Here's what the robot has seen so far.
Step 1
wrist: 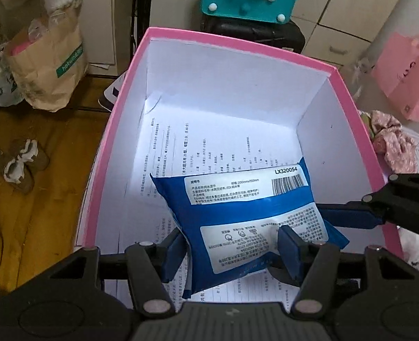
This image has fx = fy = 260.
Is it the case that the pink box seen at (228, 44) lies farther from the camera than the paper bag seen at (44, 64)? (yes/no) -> no
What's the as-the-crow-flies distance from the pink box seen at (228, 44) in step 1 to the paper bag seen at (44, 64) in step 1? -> 0.803 m
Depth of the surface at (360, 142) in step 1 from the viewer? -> 0.202 m
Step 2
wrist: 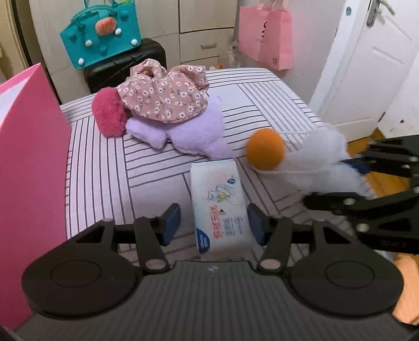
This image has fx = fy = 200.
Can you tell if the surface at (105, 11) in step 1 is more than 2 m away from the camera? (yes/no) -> no
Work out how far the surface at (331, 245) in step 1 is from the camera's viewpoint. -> 0.100 m
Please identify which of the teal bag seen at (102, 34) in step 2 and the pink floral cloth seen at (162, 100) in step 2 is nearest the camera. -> the pink floral cloth
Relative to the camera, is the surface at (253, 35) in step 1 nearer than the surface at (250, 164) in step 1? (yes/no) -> no
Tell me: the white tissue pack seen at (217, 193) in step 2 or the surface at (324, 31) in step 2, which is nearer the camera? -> the white tissue pack seen at (217, 193) in step 2
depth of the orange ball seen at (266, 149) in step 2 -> 0.174 m
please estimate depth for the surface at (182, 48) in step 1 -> 0.235 m
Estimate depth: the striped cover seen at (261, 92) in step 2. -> 0.290 m
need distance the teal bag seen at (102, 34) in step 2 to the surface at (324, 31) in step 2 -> 0.786 m
